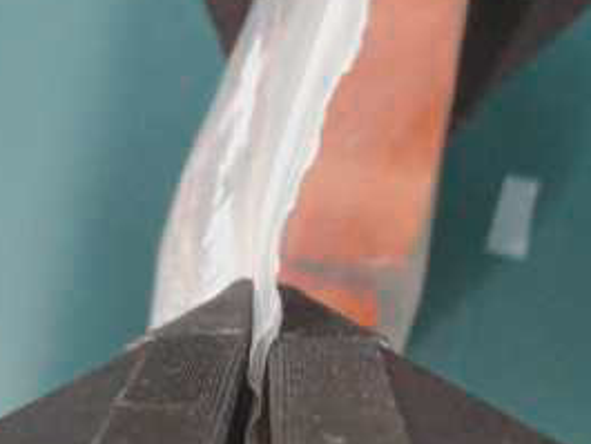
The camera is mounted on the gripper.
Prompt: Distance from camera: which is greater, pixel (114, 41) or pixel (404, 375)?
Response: pixel (114, 41)

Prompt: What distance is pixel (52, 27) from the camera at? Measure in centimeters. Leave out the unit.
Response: 33.3

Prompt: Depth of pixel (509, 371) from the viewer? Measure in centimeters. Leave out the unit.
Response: 34.2

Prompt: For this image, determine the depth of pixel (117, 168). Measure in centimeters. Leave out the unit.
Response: 33.7

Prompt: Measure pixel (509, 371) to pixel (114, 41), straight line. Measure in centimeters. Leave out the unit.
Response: 12.0

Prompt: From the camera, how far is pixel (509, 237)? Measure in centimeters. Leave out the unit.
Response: 33.9

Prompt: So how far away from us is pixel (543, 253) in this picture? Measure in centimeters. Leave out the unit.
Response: 33.9

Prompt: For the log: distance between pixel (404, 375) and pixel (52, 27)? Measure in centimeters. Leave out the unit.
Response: 23.2

